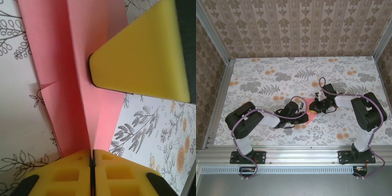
Distance and direction, both horizontal and vertical, from the gripper's aim to the paper plane at column 72, row 81, in centimeters?
left 1.1, then up 4.2

How much further along its pointing direction must the tool tip go to reach the level of the paper plane at column 72, row 81, in centimeters?
1.2

